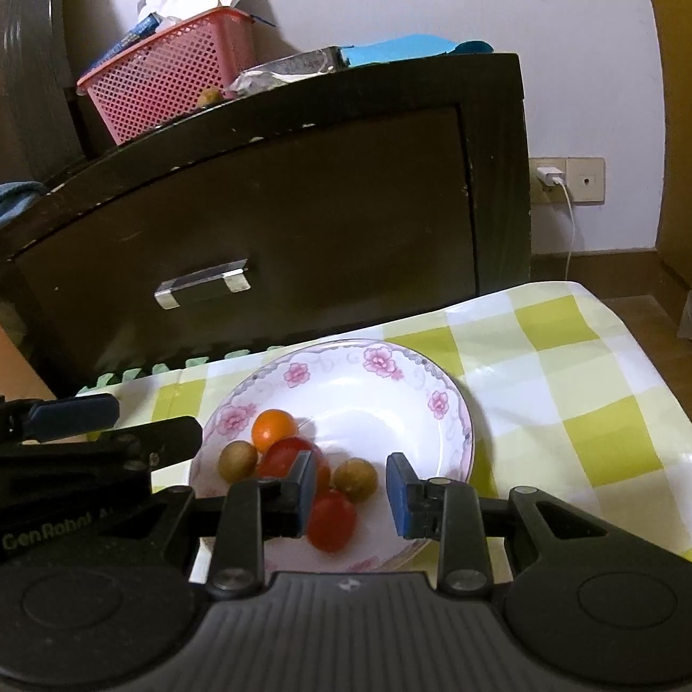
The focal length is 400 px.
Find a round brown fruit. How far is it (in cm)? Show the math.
Location: (355, 477)
Opposite edges: (339, 465), (374, 492)
Size in pixels = sqrt((374 - 339)^2 + (492 - 465)^2) = 44 px
True size: about 2.6 cm
Distance = focal length * true size / size in pixels = 400 * 2.6 / 44 = 23.6 cm
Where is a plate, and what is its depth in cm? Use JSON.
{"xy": [367, 400], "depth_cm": 28.5}
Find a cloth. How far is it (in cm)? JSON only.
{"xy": [571, 409], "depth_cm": 23.7}
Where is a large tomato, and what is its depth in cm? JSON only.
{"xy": [276, 464], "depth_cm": 22.0}
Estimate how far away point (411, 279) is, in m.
0.32
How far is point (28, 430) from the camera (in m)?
0.13
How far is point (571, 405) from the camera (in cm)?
23.8
